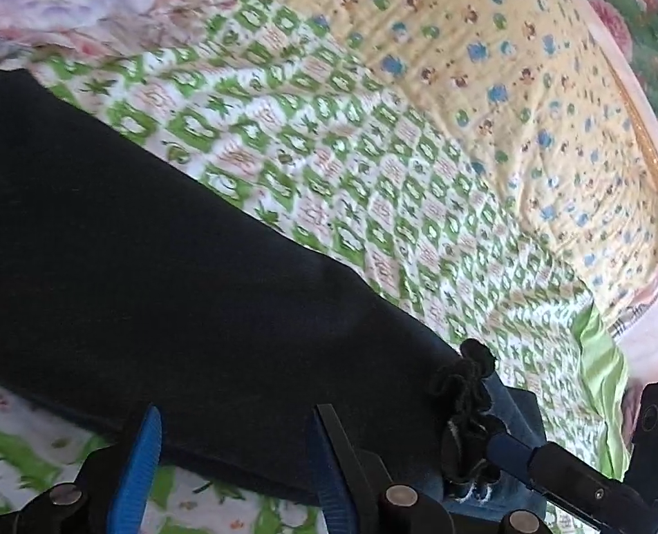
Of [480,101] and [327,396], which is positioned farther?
[480,101]

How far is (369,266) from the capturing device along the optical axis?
1.164 ft

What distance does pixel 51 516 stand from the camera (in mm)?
54

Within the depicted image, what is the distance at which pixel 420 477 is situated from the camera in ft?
0.719

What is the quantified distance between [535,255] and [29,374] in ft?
2.685

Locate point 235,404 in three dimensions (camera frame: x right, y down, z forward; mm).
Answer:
(-36, 55, 161)

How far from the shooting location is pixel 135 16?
1.022 ft

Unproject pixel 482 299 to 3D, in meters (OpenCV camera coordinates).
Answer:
(0.210, 0.039, 0.550)

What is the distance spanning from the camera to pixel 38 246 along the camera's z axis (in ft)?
0.413

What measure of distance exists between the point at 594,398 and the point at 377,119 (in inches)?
26.52

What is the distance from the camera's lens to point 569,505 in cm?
14.2

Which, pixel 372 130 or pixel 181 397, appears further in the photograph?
pixel 372 130

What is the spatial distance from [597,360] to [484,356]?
77.3 cm

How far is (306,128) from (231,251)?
0.877ft

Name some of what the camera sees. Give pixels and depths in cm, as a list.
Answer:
- bed [346,130]: 48.9 cm
- dark pants [77,269]: 13.6 cm

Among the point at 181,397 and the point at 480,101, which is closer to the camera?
the point at 181,397

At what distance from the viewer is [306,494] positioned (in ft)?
0.531

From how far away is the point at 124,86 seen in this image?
0.254 m
